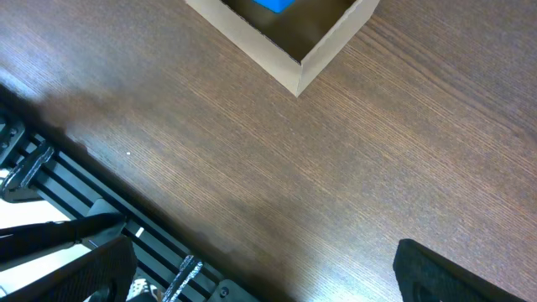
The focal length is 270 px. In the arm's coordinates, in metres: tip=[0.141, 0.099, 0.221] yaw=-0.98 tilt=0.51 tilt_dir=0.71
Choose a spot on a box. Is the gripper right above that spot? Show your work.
Box: pixel (291, 40)
Where the gripper would land: (279, 193)
Error right in the picture ≈ 0.014 m
Error up in the picture ≈ 0.189 m
Picture right, in the arm's axes = (cos(yaw), sin(yaw)) = (cos(-0.98), sin(-0.98)) = (0.557, -0.830)
Picture up, in the arm's axes = (-sin(yaw), cos(yaw)) = (0.830, 0.557)
Move = error right × picture right + error up × picture up = 0.014 × (0.557, -0.830) + 0.189 × (0.830, 0.557) = (0.165, 0.094) m
Goal = tip + move = (0.141, 0.099) + (0.165, 0.094) = (0.306, 0.193) m
Length of the move = √(0.165² + 0.094²) = 0.190 m
Lined up (within 0.02 m)? 0.190 ≥ 0.02, so no
